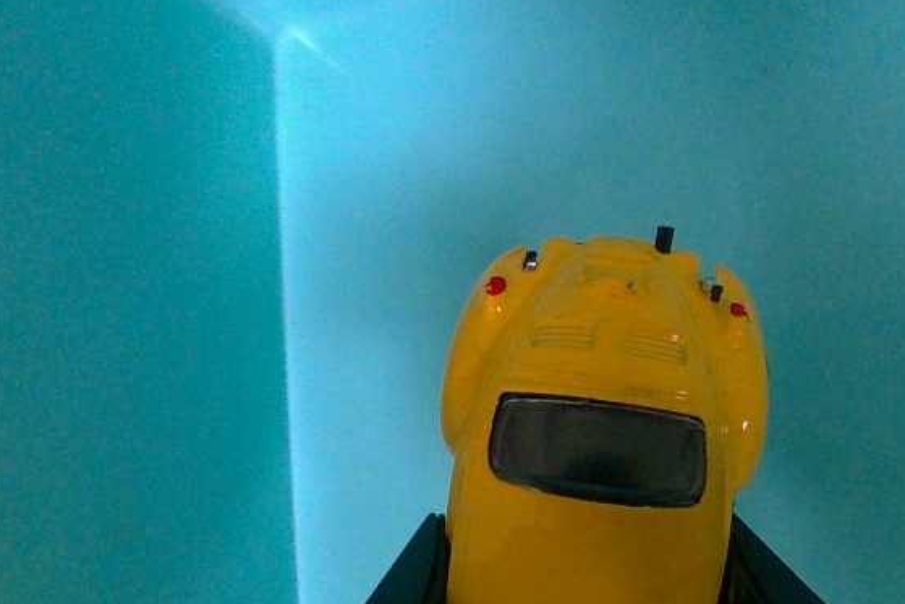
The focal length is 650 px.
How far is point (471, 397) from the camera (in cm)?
8.7
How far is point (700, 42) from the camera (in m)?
0.153
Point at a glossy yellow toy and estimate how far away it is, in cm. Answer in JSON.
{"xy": [607, 381], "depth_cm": 7.9}
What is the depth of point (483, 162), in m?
0.168
